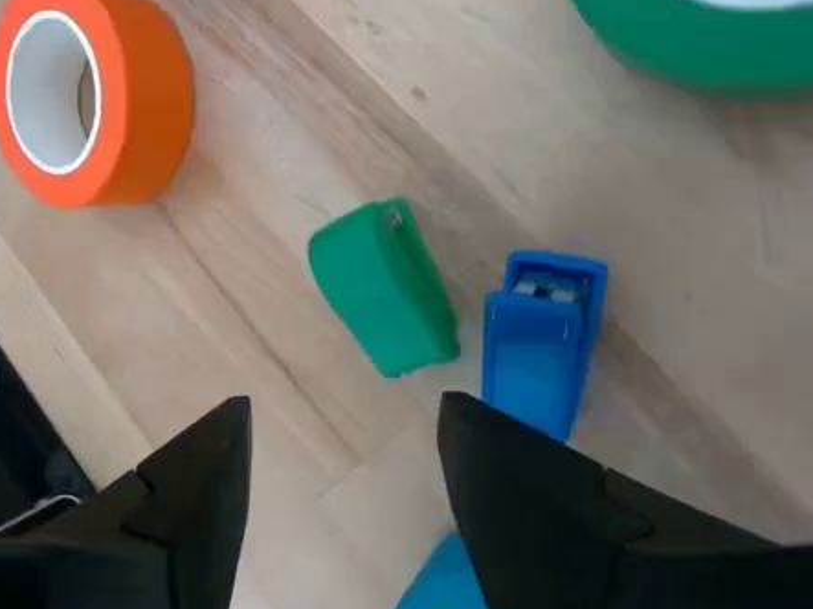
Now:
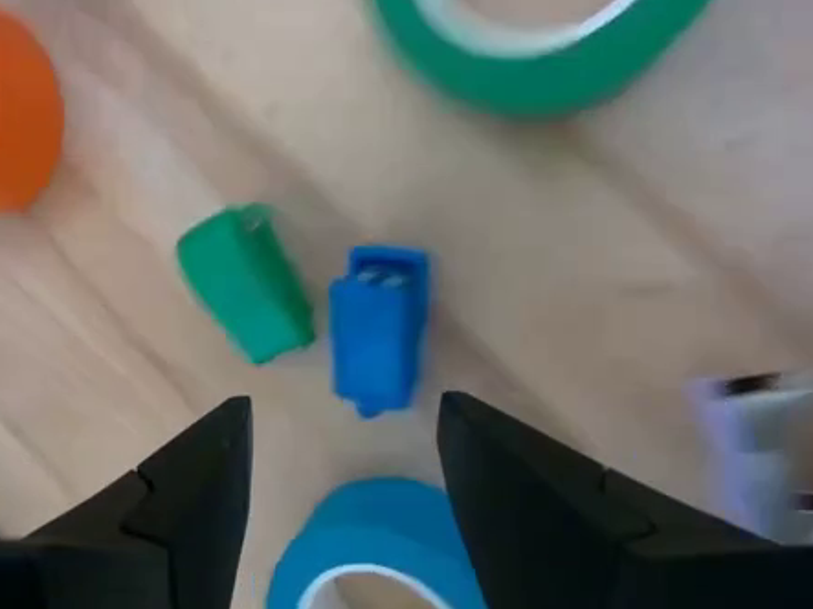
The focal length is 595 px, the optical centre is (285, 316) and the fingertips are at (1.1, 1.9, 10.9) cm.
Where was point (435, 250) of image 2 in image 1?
[615, 261]
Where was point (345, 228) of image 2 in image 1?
[503, 230]
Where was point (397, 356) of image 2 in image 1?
[559, 380]
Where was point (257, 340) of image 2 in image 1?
[390, 350]
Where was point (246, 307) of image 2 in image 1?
[379, 313]
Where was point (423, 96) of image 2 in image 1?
[601, 75]
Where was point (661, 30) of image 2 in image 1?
out of view
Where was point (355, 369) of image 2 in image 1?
[506, 391]
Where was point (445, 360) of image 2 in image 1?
[622, 390]
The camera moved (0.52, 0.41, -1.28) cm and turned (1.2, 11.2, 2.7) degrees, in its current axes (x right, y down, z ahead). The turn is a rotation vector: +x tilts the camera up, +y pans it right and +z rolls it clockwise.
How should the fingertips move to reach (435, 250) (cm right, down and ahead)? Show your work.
In image 1: (615, 261)
Lens distortion: small
Without the rotation = (615, 261) rotated by (-1.2, -11.2, -2.7) degrees = (473, 266)
Shift in x = 473 - 435 = 38 px
Pixels from centre = 473 - 285 = 188 px
Depth = (focal length × move right - pixels from centre × move ahead) / shift = (595 × 0.52 - 188 × (-1.28)) / 38 = (309.4 - (-240.64)) / 38 = 550.04 / 38 = 14.5 cm
Right of the camera = (x - centre x) × depth / focal length = (435 - 285) × 14.5 / 595 = 3.7 cm
Down from the camera = (y - centre y) × depth / focal length = (250 - 316) × 14.5 / 595 = -1.6 cm
Offset = (right, down, depth) - fingertips = (3.7, -1.6, 14.5) - (1.1, 1.9, 10.9) = (2.6, -3.5, 3.6) cm
Between the fingers? no
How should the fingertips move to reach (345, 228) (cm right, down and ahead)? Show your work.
In image 1: (503, 230)
Lens distortion: small
Without the rotation = (503, 230) rotated by (-1.2, -11.2, -2.7) degrees = (374, 240)
Shift in x = 374 - 345 = 29 px
Pixels from centre = 374 - 285 = 89 px
Depth = (focal length × move right - pixels from centre × move ahead) / shift = (595 × 0.52 - 89 × (-1.28)) / 29 = (309.4 - (-113.92)) / 29 = 423.32 / 29 = 14.6 cm
Right of the camera = (x - centre x) × depth / focal length = (345 - 285) × 14.6 / 595 = 1.5 cm
Down from the camera = (y - centre y) × depth / focal length = (228 - 316) × 14.6 / 595 = -2.2 cm
Offset = (right, down, depth) - fingertips = (1.5, -2.2, 14.6) - (1.1, 1.9, 10.9) = (0.4, -4.1, 3.7) cm
Between the fingers? no
